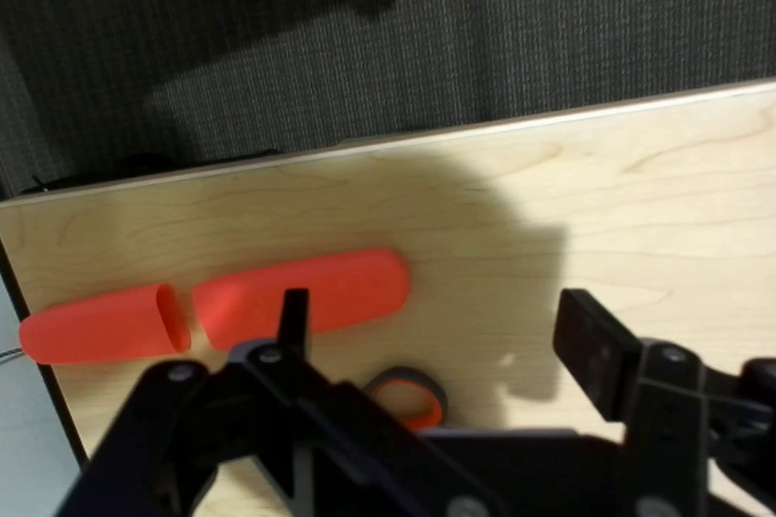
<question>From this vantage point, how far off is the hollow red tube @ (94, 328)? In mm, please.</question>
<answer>309</answer>
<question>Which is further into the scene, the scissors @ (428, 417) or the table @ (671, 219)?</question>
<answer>scissors</answer>
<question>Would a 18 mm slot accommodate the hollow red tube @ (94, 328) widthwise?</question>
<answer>No</answer>
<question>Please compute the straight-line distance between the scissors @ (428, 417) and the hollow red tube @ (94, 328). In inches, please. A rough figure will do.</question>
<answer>8</answer>
